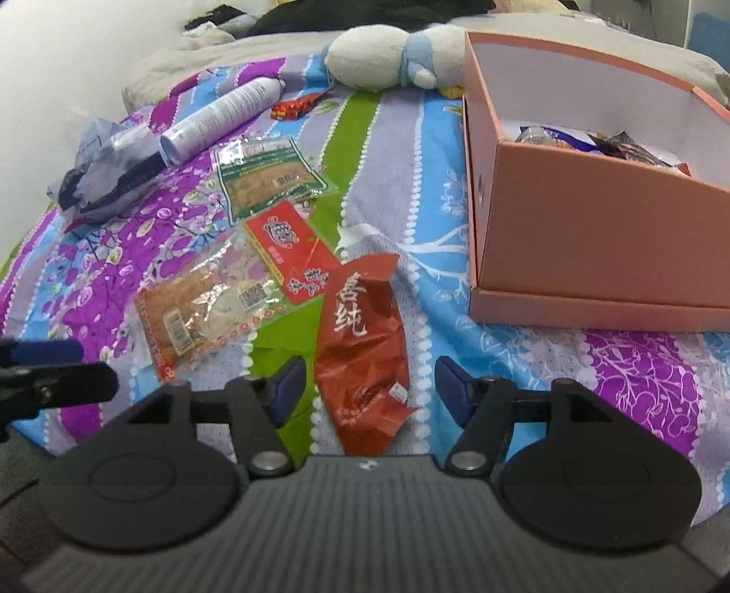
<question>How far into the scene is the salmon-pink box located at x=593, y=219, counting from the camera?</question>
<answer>12.3 centimeters</answer>
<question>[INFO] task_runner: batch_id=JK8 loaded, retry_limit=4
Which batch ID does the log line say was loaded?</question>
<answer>The log line says batch JK8 was loaded.</answer>
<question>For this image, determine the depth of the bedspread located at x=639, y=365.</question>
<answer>15.1 centimeters</answer>
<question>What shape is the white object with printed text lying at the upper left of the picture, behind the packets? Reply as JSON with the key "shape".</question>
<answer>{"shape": "cylinder"}</answer>
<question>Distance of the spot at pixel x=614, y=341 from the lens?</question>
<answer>16.7 centimeters</answer>
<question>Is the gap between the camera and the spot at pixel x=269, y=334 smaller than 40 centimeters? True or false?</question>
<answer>true</answer>
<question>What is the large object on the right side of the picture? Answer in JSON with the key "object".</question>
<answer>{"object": "open pink box"}</answer>
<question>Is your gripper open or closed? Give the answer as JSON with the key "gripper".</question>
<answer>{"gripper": "open"}</answer>
